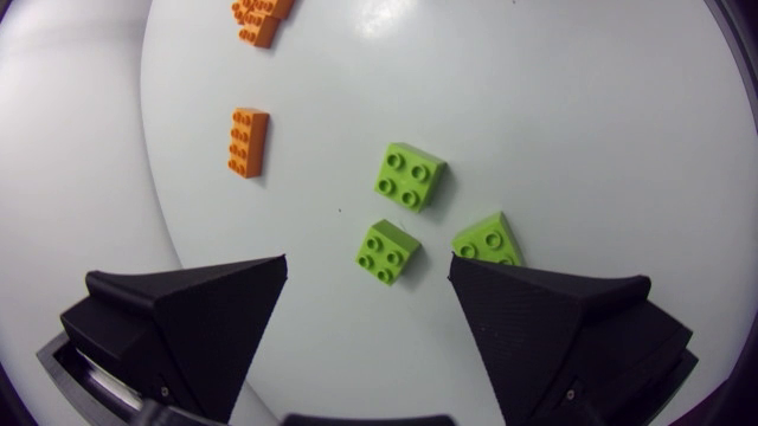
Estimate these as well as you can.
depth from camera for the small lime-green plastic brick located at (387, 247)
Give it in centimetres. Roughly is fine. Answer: 17 centimetres
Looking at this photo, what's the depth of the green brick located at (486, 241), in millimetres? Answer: 131 millimetres
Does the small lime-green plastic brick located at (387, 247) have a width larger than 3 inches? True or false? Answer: false
